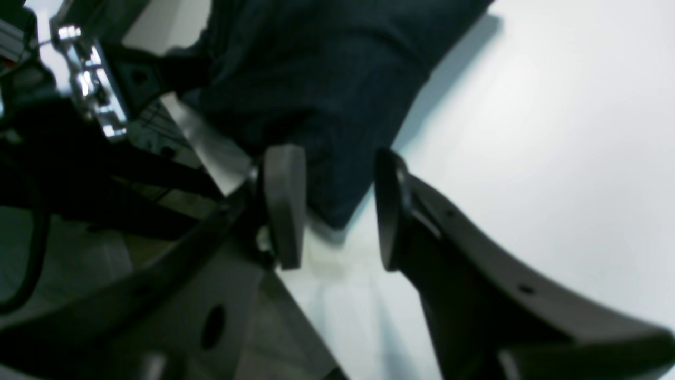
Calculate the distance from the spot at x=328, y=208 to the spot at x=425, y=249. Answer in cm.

11.5 centimeters

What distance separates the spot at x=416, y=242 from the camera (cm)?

8.6 centimeters

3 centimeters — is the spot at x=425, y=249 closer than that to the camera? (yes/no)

no

